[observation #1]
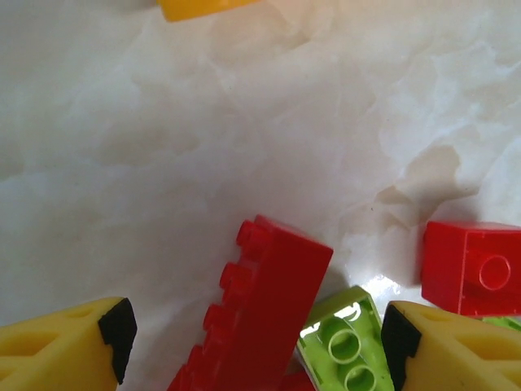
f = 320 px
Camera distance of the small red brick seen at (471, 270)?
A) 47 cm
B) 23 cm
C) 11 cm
C) 11 cm

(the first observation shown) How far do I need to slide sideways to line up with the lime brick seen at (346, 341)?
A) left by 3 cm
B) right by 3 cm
B) right by 3 cm

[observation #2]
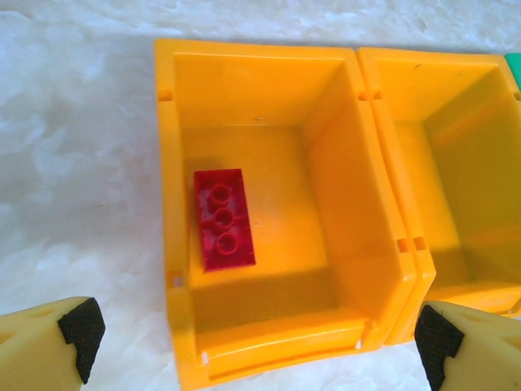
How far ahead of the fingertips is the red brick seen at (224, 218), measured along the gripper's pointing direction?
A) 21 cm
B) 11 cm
B) 11 cm

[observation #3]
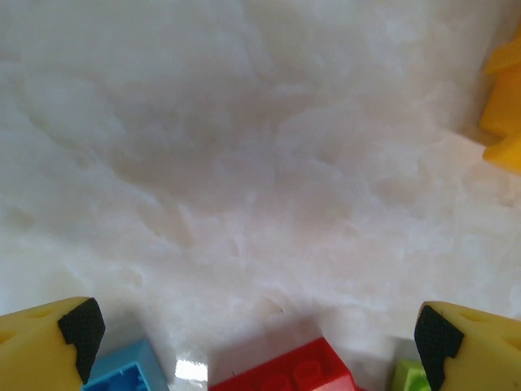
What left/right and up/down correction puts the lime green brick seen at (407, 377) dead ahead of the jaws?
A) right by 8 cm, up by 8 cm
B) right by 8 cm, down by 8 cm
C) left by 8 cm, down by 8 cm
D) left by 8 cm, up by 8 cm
B) right by 8 cm, down by 8 cm

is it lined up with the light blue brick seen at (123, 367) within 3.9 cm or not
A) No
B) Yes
A) No

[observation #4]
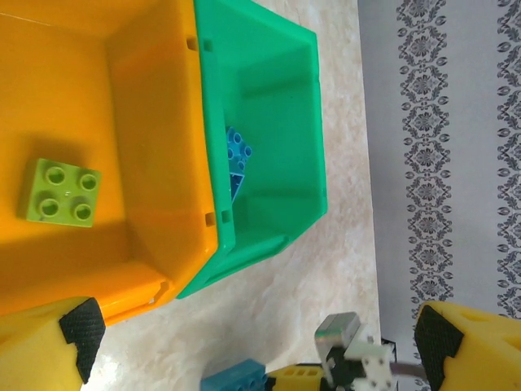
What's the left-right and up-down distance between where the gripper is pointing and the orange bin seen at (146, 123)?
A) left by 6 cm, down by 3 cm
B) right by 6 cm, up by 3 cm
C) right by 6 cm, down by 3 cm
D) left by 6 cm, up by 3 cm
D) left by 6 cm, up by 3 cm

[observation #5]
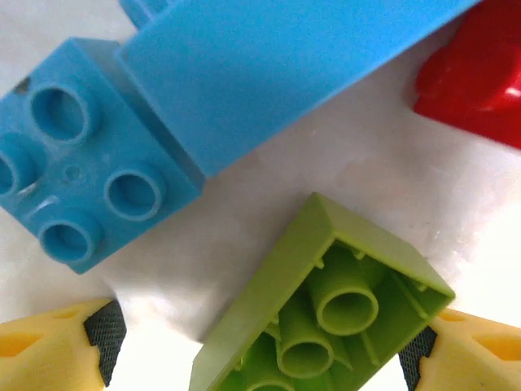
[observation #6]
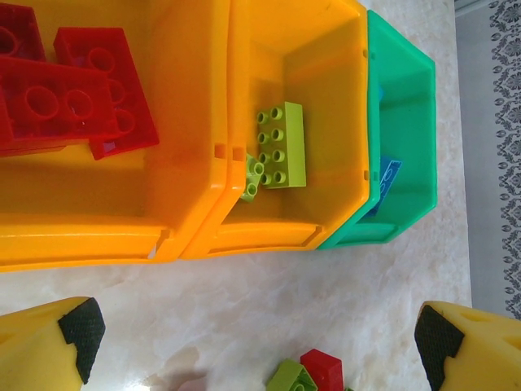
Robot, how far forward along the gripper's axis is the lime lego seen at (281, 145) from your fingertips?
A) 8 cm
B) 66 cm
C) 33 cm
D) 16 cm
D) 16 cm

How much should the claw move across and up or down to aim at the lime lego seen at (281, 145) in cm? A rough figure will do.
right by 2 cm, up by 0 cm

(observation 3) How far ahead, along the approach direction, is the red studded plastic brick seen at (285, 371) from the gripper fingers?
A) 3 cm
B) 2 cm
A) 3 cm

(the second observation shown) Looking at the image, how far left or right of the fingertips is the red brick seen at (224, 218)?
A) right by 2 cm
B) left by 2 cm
B) left by 2 cm

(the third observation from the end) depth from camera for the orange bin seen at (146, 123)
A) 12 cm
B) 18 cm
B) 18 cm

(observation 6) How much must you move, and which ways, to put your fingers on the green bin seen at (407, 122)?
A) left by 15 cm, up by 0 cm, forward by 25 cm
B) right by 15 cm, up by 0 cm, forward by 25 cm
B) right by 15 cm, up by 0 cm, forward by 25 cm

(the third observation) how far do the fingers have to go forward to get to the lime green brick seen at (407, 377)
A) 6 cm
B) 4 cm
B) 4 cm

